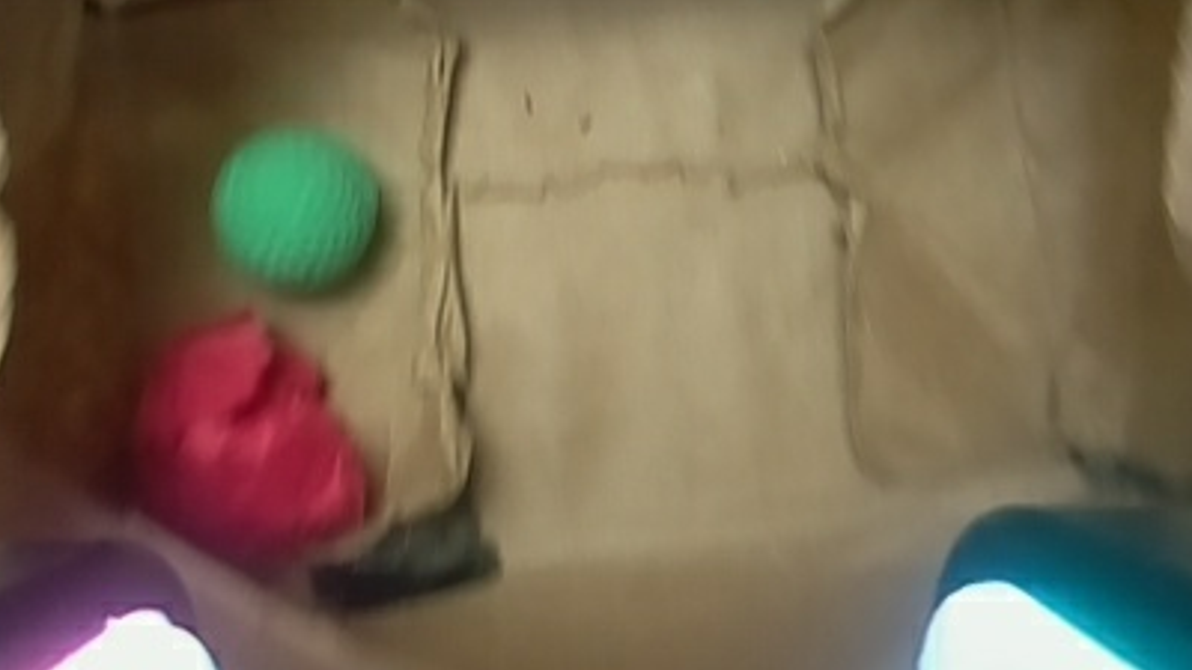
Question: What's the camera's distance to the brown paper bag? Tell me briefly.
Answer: Maybe 0.256 m.

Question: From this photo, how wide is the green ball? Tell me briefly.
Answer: 0.040 m or so.

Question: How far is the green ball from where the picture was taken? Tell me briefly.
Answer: It's 0.237 m away.

